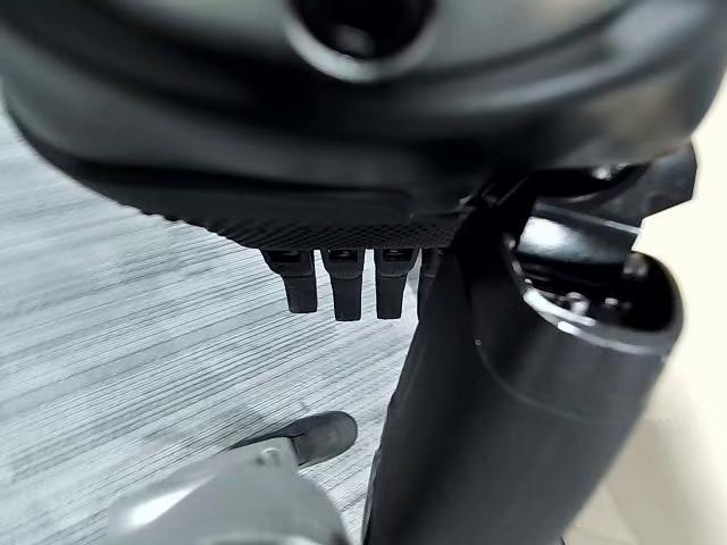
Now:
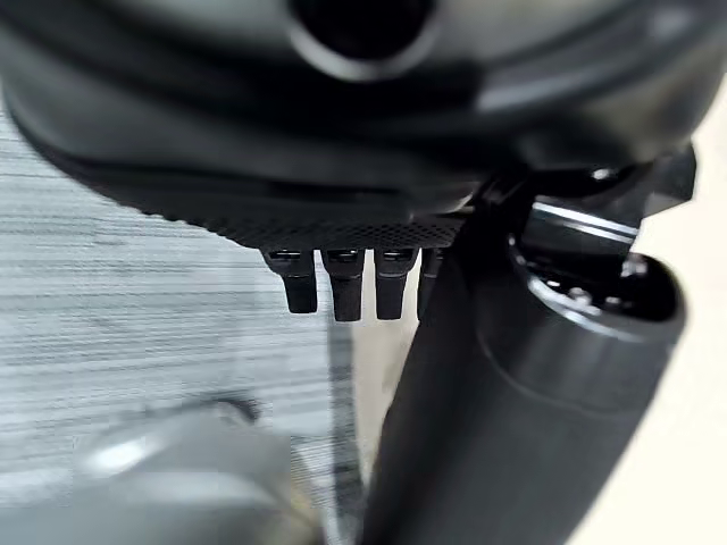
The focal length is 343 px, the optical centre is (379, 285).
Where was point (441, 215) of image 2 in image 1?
on the gripper
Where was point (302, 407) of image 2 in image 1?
hidden
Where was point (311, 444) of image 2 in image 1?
hidden
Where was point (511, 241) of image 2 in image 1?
on the gripper
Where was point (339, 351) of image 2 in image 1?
hidden
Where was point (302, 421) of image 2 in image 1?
hidden
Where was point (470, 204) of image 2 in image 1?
on the gripper
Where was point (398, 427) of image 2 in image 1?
on the gripper
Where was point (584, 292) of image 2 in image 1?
on the gripper
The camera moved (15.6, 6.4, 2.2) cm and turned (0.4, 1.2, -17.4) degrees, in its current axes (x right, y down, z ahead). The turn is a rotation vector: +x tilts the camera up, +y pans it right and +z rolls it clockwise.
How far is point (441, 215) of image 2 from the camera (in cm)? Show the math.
Match in image 1: it moves with the camera, so can't triangulate
Estimated depth ≈ 7.6 cm
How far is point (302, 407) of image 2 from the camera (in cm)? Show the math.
Match in image 1: hidden, so can't triangulate
Estimated depth ≈ 62.7 cm
